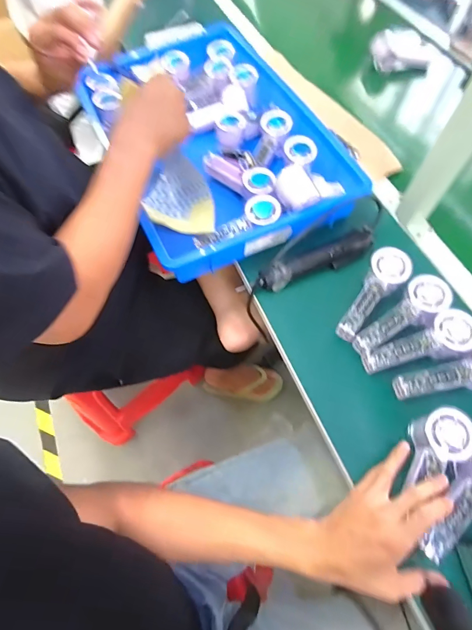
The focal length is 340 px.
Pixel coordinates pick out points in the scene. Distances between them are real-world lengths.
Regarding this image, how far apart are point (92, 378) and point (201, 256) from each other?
0.29 meters

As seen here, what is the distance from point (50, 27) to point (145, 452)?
109.9cm

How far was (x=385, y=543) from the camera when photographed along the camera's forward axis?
1.157 ft

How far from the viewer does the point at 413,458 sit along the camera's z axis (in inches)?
16.58

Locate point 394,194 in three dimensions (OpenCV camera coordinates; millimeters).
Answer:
(297, -226, 635)

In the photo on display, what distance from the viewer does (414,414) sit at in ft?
1.48

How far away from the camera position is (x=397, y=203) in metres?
0.61

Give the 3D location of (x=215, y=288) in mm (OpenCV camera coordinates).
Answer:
(-40, -52, 670)

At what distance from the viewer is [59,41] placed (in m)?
0.46

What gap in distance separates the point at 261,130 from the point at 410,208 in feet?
1.02

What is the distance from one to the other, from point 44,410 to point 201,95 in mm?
1136

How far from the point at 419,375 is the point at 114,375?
1.618 ft

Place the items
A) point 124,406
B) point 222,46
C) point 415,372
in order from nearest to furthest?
point 415,372
point 222,46
point 124,406

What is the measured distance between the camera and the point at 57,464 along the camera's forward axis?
116.2cm

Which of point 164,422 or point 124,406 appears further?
point 164,422

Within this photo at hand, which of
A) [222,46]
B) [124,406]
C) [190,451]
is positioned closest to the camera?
[222,46]

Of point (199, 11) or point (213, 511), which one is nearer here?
point (213, 511)

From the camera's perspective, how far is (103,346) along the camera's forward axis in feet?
1.95

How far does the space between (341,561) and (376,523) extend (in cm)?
5.4

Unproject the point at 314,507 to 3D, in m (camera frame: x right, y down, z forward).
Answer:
(0.121, 0.294, 0.518)

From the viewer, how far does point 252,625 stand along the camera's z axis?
489mm

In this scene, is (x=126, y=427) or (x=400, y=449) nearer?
(x=400, y=449)

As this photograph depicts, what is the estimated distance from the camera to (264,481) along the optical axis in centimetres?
54.9
